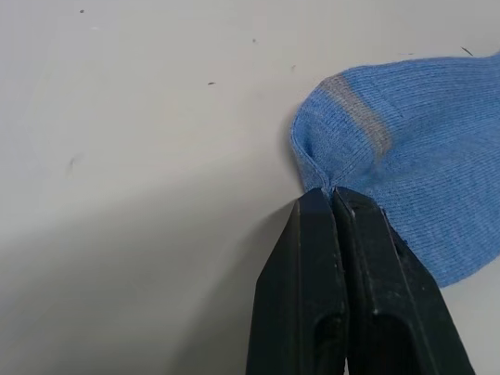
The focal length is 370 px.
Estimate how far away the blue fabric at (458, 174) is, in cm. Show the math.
Real size: about 7.5 cm
Edges: (434, 58), (478, 268)
Size in the image = sqrt((478 - 434)^2 + (268 - 58)^2) = 215 px
Distance = focal length * real size / size in the image = 370 * 7.5 / 215 = 12.9 cm
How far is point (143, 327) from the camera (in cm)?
7.8
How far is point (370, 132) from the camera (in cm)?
10.8
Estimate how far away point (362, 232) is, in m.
0.071
